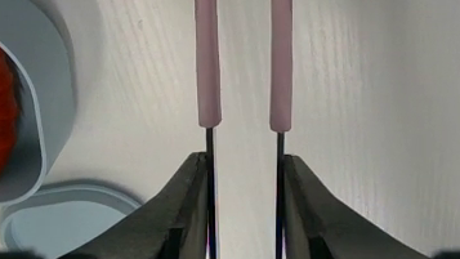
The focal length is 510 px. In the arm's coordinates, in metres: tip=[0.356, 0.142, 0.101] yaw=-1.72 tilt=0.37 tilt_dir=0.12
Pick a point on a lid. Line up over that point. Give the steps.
Lid: pixel (63, 215)
Going straight down, the gripper lands at: (268, 42)
Gap right in the picture ≈ -0.118 m
Gap up in the picture ≈ -0.111 m
Picture right, in the arm's axes = (cos(yaw), sin(yaw)) = (cos(-1.72), sin(-1.72)) = (-0.149, -0.989)
Picture up, in the arm's axes = (-sin(yaw), cos(yaw)) = (0.989, -0.149)
Move = gap right × picture right + gap up × picture up = -0.118 × (-0.149, -0.989) + (-0.111) × (0.989, -0.149) = (-0.092, 0.133) m
New position = tip + move = (0.356, 0.142) + (-0.092, 0.133) = (0.264, 0.275) m
Distance to move = √((-0.092)² + 0.133²) = 0.162 m
Already lined up (within 0.02 m)? 0.162 ≥ 0.02, so no
